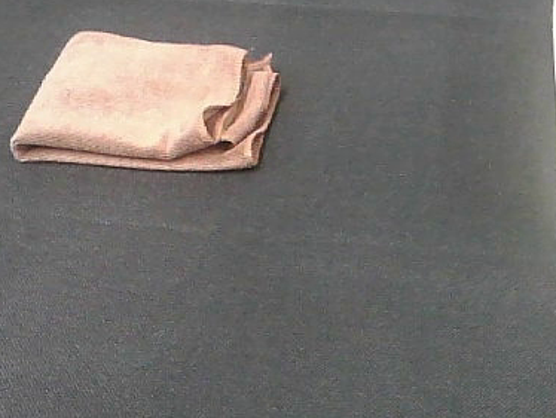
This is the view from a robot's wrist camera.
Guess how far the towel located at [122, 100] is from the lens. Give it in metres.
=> 0.552 m
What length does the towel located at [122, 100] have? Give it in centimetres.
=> 17.6 cm
